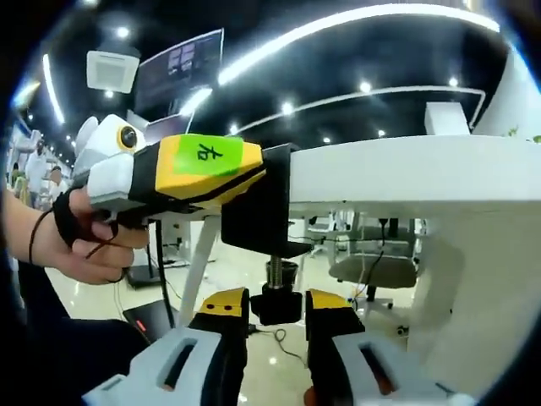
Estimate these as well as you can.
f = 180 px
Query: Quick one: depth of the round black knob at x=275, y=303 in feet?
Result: The picture puts the round black knob at x=275, y=303 at a depth of 0.3 feet.
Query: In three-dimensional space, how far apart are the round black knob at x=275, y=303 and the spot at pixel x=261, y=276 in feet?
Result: The round black knob at x=275, y=303 and the spot at pixel x=261, y=276 sit about 6.8 feet from each other.
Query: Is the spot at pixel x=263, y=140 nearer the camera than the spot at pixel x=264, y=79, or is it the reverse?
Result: Weighing the spot at pixel x=263, y=140 against the spot at pixel x=264, y=79 for camera distance, the nearer is the spot at pixel x=264, y=79.
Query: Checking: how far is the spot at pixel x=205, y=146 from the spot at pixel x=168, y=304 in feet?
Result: The spot at pixel x=168, y=304 lies at a distance from the spot at pixel x=205, y=146 of about 3.4 feet.
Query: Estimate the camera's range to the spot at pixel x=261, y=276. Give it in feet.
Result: The estimated depth of the spot at pixel x=261, y=276 from the camera is 6.5 feet.
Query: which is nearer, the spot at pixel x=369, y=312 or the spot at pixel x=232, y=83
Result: In the comparison between the spot at pixel x=369, y=312 and the spot at pixel x=232, y=83, the closer to the camera is the spot at pixel x=369, y=312.
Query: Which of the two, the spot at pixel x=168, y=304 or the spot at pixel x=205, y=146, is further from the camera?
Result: Between the spot at pixel x=168, y=304 and the spot at pixel x=205, y=146, the more distant from the lens is the spot at pixel x=168, y=304.
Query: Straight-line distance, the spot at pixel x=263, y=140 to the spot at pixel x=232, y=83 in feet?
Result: The spot at pixel x=263, y=140 and the spot at pixel x=232, y=83 are 7.5 feet apart.
